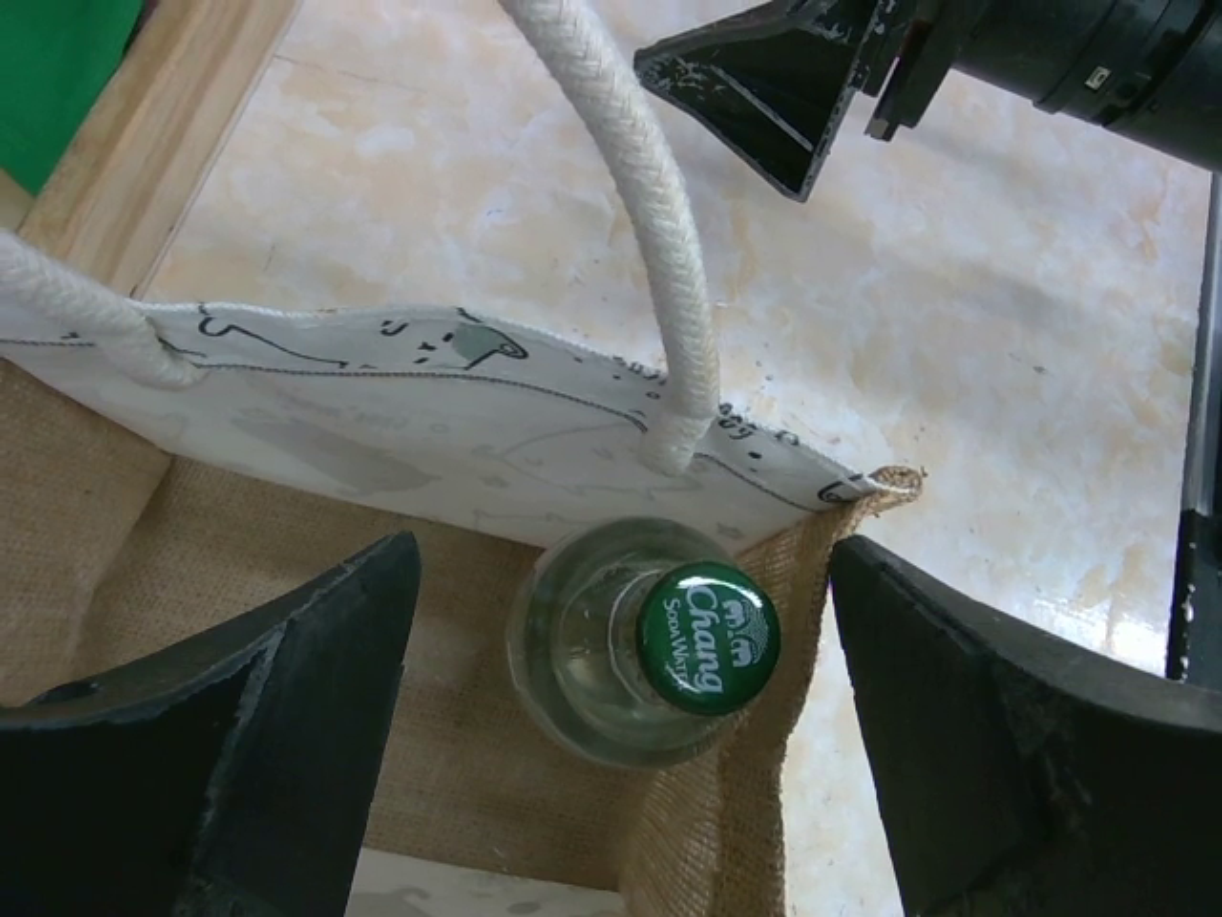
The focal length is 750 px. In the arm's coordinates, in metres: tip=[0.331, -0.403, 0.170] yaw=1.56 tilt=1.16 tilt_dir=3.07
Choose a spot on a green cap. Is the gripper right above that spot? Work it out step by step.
Green cap: at (709, 637)
Spot straight below the gripper: (612, 572)
Offset right in the picture ~ 0.012 m
Offset up in the picture ~ -0.017 m
Picture right, in the arm's axes = (cos(yaw), sin(yaw)) = (cos(1.56), sin(1.56)) = (0.011, 1.000)
Picture up, in the arm's axes = (-sin(yaw), cos(yaw)) = (-1.000, 0.011)
Move = offset right * picture right + offset up * picture up = 0.012 * (0.011, 1.000) + (-0.017) * (-1.000, 0.011) = (0.017, 0.012) m
New position = tip + move = (0.331, -0.403) + (0.017, 0.012) = (0.348, -0.391) m
Length of the move = sqrt(0.017**2 + 0.012**2) = 0.021 m
Lined up (within 0.02 m)? 0.021 >= 0.02, so no
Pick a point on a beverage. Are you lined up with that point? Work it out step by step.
Beverage: at (659, 640)
Spot straight below the gripper: (612, 572)
Offset right in the picture ~ 0.003 m
Offset up in the picture ~ -0.018 m
Picture right, in the arm's axes = (cos(yaw), sin(yaw)) = (cos(1.56), sin(1.56)) = (0.011, 1.000)
Picture up, in the arm's axes = (-sin(yaw), cos(yaw)) = (-1.000, 0.011)
Move = offset right * picture right + offset up * picture up = 0.003 * (0.011, 1.000) + (-0.018) * (-1.000, 0.011) = (0.018, 0.003) m
New position = tip + move = (0.331, -0.403) + (0.018, 0.003) = (0.349, -0.400) m
Length of the move = sqrt(0.018**2 + 0.003**2) = 0.018 m
Lined up (within 0.02 m)? 0.018 < 0.02, so yes
